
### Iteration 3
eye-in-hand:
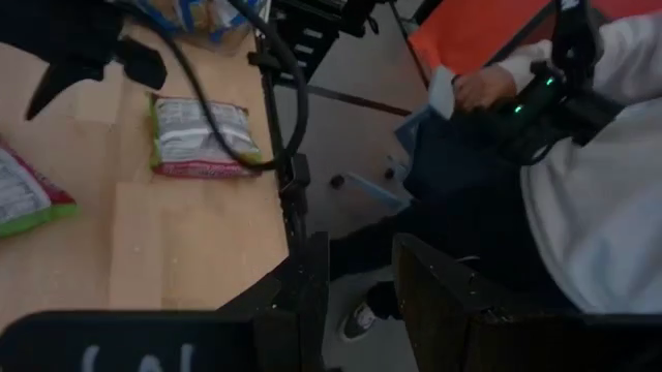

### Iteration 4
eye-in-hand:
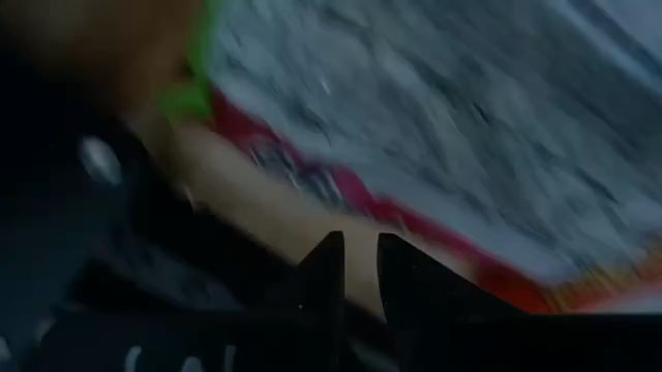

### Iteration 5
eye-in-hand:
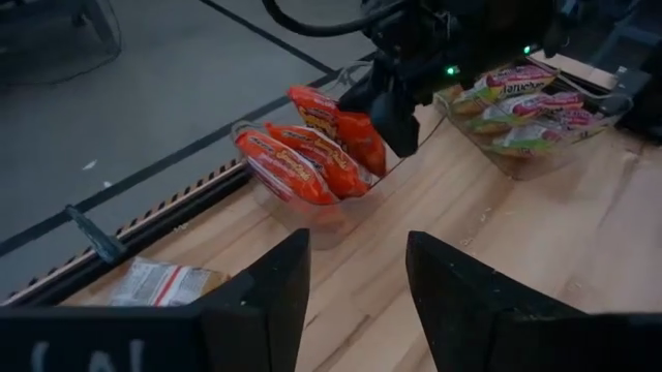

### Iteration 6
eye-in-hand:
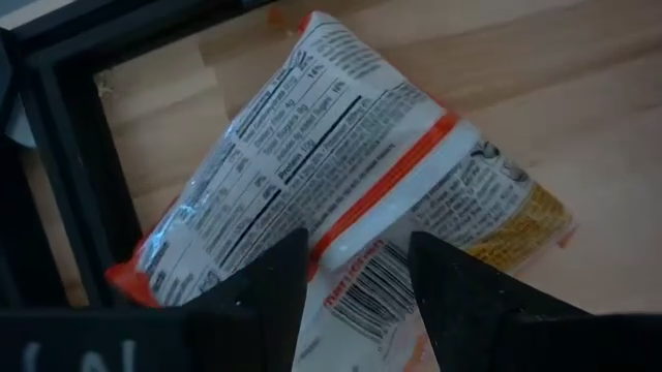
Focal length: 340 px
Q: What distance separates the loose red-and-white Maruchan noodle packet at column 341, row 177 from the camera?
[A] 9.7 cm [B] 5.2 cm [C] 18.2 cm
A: [A] 9.7 cm
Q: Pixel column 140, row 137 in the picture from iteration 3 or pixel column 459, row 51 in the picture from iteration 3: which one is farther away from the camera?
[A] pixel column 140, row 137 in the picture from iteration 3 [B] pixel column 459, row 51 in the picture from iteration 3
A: [B] pixel column 459, row 51 in the picture from iteration 3
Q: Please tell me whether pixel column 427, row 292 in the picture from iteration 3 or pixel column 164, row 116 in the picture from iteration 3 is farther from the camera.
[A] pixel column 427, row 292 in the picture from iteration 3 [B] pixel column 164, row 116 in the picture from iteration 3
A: [B] pixel column 164, row 116 in the picture from iteration 3
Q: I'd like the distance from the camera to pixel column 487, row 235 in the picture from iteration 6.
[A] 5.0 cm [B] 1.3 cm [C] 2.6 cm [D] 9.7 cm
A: [D] 9.7 cm
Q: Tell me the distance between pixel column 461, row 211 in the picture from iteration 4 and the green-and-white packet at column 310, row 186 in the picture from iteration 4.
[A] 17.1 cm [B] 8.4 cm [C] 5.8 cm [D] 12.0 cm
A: [C] 5.8 cm
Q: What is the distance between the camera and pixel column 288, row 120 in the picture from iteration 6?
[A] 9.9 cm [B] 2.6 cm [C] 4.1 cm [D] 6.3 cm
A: [A] 9.9 cm
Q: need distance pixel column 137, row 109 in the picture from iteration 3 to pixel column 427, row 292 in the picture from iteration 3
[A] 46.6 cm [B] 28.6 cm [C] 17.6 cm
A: [A] 46.6 cm
